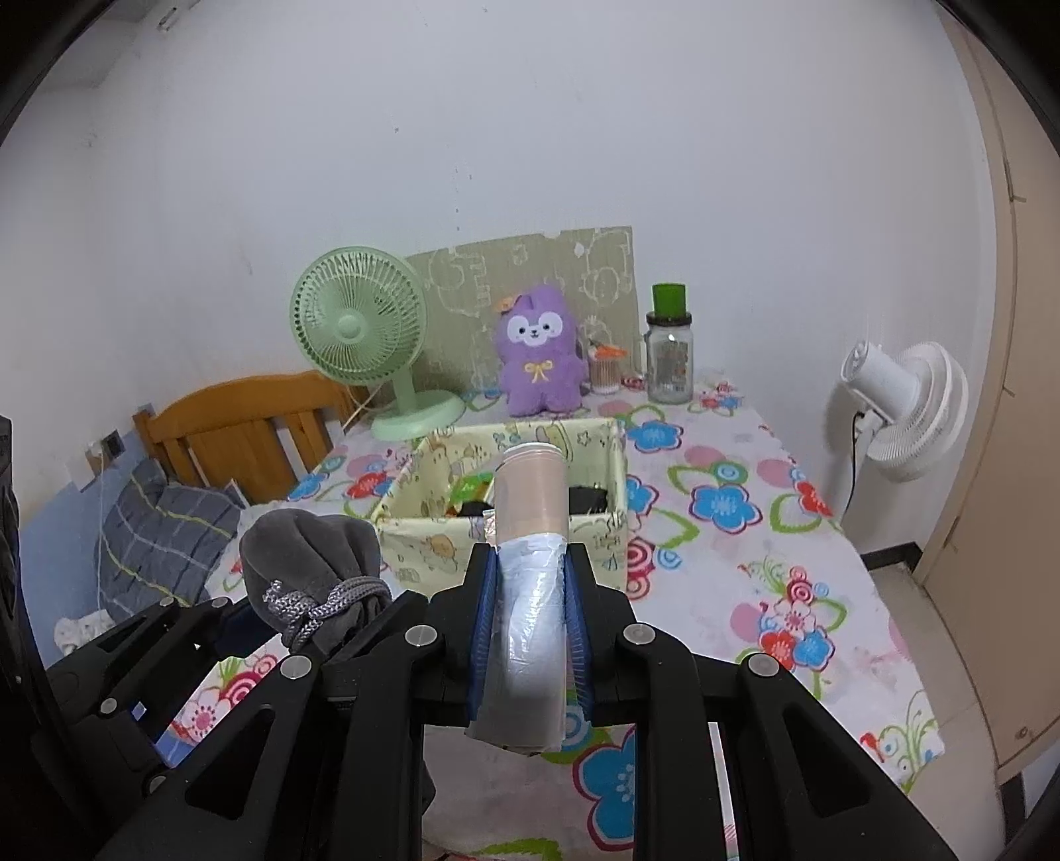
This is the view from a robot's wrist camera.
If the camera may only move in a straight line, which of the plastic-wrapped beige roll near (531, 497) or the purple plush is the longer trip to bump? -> the purple plush
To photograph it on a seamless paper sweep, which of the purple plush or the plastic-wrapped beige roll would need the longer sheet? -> the purple plush
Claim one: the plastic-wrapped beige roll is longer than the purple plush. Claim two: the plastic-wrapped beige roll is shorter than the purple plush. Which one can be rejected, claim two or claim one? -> claim one
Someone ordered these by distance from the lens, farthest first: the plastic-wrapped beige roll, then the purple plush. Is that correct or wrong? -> wrong
